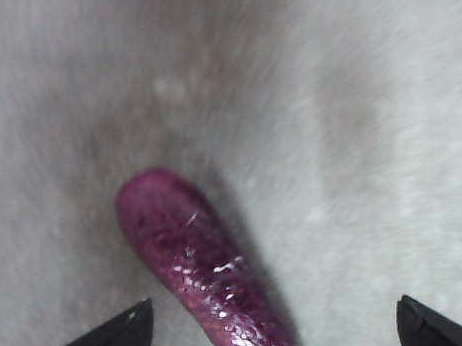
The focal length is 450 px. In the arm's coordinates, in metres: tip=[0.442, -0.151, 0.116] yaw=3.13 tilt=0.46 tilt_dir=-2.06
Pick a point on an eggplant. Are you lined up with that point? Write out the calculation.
Eggplant: pixel (215, 295)
Where the gripper would land: (244, 291)
Offset right in the image ~ -0.013 m
Offset up in the image ~ -0.001 m
Image right, in the arm's axes = (cos(yaw), sin(yaw)) = (cos(3.13), sin(3.13)) = (-1.000, 0.012)
Image up, in the arm's axes = (-sin(yaw), cos(yaw)) = (-0.012, -1.000)
Move = offset right * image right + offset up * image up = -0.013 * (-1.000, 0.012) + (-0.001) * (-0.012, -1.000) = (0.013, 0.001) m
Target = tip + move = (0.442, -0.151) + (0.013, 0.001) = (0.455, -0.150) m
Length of the move = sqrt(0.013**2 + 0.001**2) = 0.013 m
Lined up (within 0.02 m)? 0.013 < 0.02, so yes
